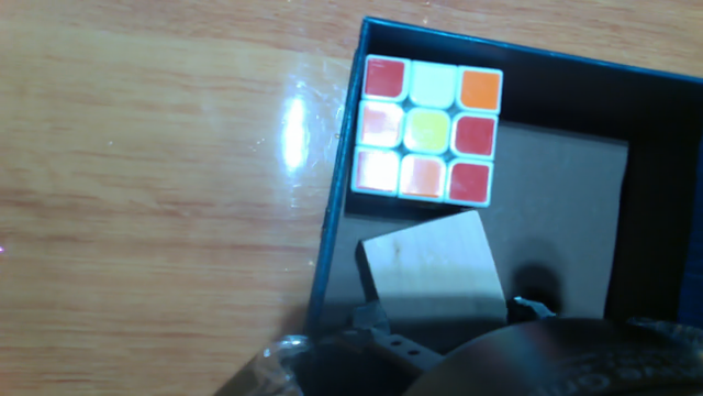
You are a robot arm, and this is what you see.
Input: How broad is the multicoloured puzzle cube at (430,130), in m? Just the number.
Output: 0.056
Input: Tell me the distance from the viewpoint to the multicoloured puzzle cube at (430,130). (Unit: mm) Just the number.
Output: 199
